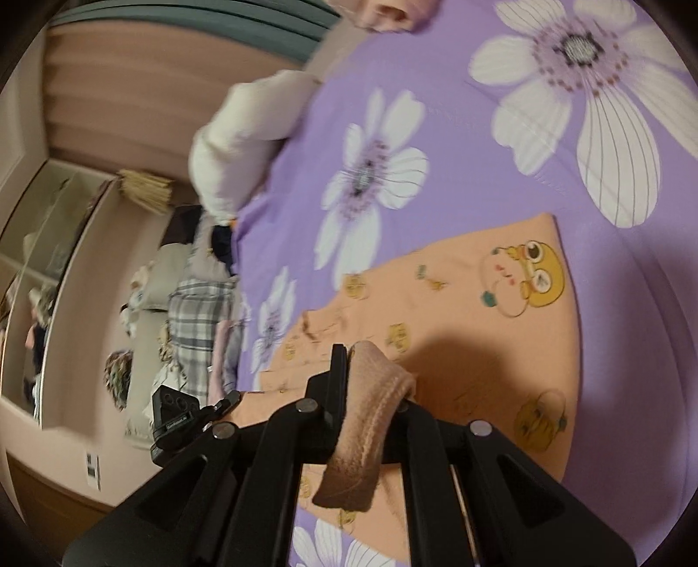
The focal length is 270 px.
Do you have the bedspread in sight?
Yep

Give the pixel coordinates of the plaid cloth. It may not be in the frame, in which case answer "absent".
(201, 314)

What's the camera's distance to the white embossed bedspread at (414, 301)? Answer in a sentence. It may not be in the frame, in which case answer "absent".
absent

